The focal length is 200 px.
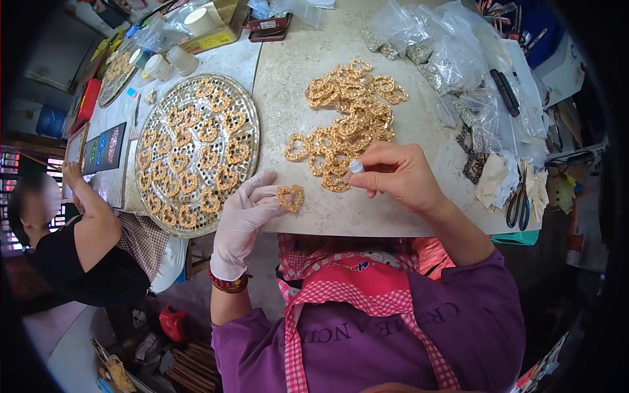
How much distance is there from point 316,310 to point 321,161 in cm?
23.6

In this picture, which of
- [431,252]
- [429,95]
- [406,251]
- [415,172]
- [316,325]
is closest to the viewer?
[415,172]

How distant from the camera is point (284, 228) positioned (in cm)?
34.0

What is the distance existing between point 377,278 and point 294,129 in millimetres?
286

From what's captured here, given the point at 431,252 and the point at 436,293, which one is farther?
the point at 431,252

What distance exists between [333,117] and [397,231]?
0.230m

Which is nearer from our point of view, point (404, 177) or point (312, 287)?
point (404, 177)

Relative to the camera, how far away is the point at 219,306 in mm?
311

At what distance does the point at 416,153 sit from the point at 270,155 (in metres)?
0.240

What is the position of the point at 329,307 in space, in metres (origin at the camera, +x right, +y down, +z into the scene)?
(0.032, 0.156, 0.258)

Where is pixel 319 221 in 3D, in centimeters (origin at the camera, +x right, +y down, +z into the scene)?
(2.1, 3.9, 33.6)

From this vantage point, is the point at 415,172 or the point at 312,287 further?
the point at 312,287

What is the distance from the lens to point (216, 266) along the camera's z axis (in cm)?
27.2

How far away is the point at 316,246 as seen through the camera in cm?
45.6

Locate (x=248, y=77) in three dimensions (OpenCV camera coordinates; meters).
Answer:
(-0.123, -0.253, 0.356)

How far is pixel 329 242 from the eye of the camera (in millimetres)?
453

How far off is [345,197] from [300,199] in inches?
2.96

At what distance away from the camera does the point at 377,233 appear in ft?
1.067

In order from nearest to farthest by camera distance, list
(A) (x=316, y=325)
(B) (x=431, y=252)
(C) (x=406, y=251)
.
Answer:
1. (A) (x=316, y=325)
2. (C) (x=406, y=251)
3. (B) (x=431, y=252)

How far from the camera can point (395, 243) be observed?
470mm

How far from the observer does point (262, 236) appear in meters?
1.174

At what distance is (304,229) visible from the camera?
13.28 inches

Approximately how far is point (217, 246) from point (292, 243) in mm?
242
